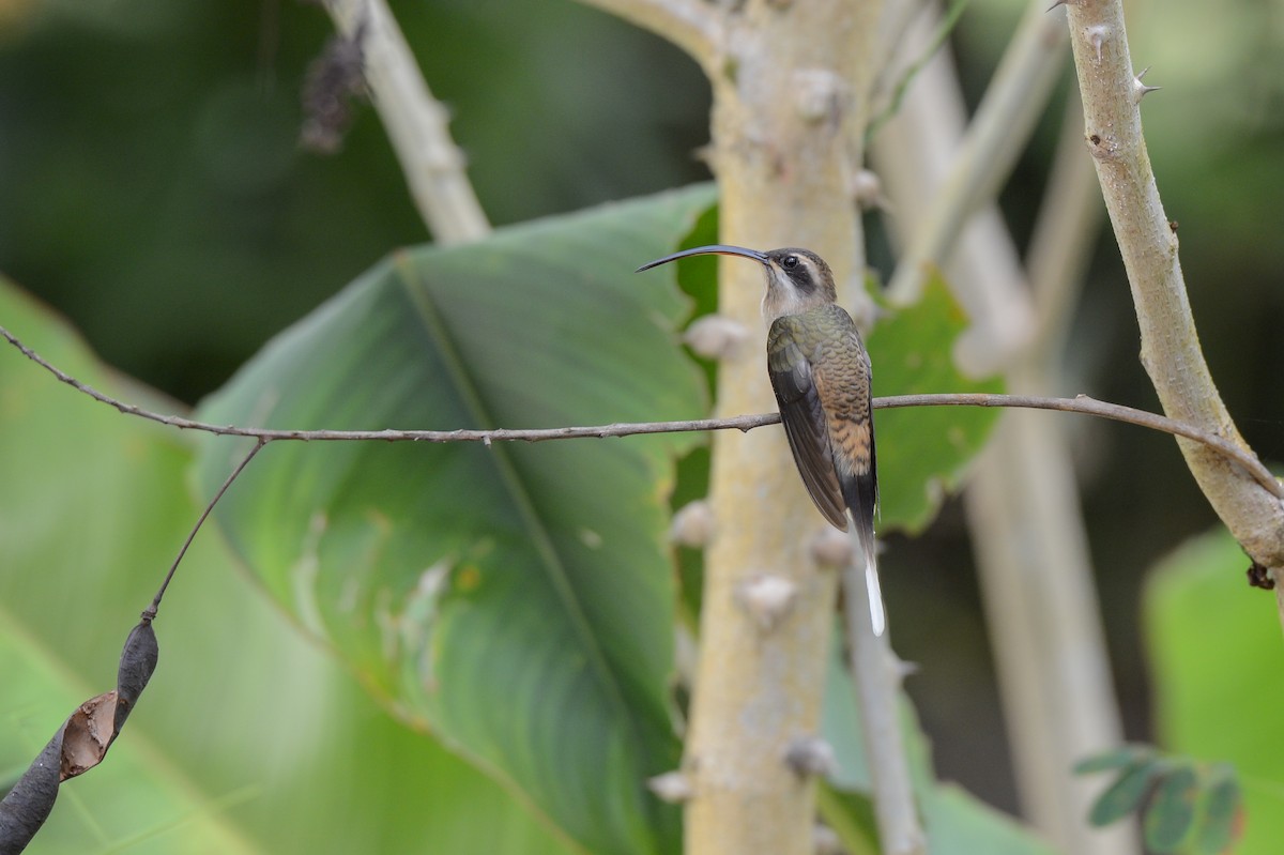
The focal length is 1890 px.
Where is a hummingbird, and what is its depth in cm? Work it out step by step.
Position in the image: (818, 385)
Edge pixels: (772, 249), (877, 622)
Size in pixels = sqrt((877 - 772)^2 + (622 - 249)^2) = 387 px
True size: about 10.2 cm
Depth = focal length * true size / size in pixels = 1890 * 10.2 / 387 = 49.8 cm
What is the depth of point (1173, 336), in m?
0.480
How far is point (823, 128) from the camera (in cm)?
73.8
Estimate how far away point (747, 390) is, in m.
0.748
